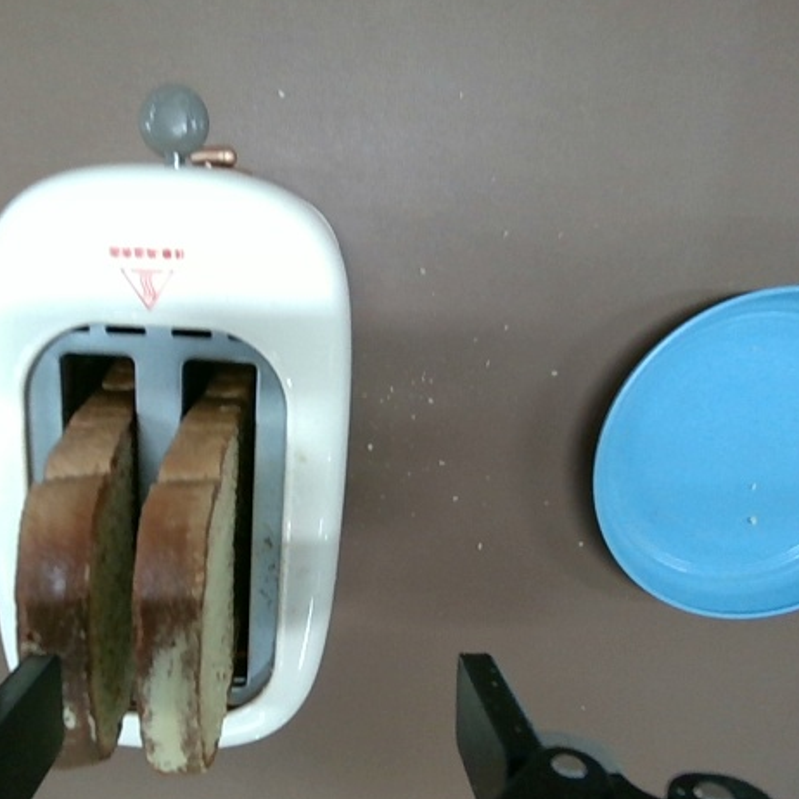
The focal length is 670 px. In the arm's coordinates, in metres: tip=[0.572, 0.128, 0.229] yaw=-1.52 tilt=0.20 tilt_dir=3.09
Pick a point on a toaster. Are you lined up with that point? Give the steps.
Toaster: pixel (315, 301)
Going straight down, the gripper lands at: (277, 526)
Error right in the picture ≈ 0.015 m
Error up in the picture ≈ 0.078 m
Picture right, in the arm's axes = (cos(yaw), sin(yaw)) = (cos(-1.52), sin(-1.52)) = (0.051, -0.999)
Picture up, in the arm's axes = (-sin(yaw), cos(yaw)) = (0.999, 0.051)
Move = error right × picture right + error up × picture up = 0.015 × (0.051, -0.999) + 0.078 × (0.999, 0.051) = (0.079, -0.011) m
Target = tip + move = (0.572, 0.128) + (0.079, -0.011) = (0.651, 0.117) m
Distance to move = √(0.079² + (-0.011)²) = 0.080 m
Lined up (within 0.02 m)? 0.080 ≥ 0.02, so no
